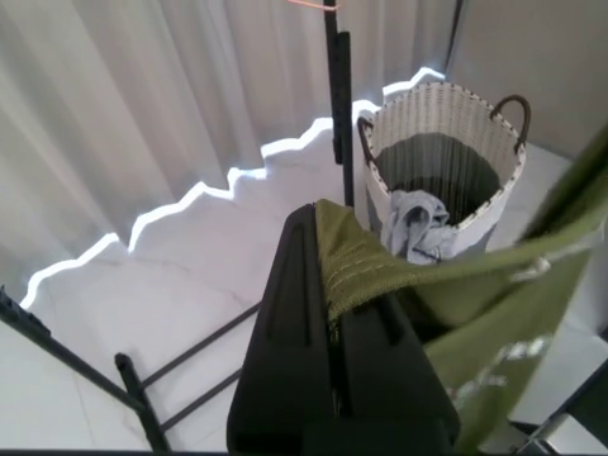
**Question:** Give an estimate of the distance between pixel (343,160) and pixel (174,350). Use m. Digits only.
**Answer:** 0.739

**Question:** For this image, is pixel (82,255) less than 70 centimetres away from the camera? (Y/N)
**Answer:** N

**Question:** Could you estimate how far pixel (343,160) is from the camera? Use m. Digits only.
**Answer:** 0.936

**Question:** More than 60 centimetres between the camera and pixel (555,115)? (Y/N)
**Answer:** Y

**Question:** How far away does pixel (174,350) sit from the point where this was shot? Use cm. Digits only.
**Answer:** 118.4

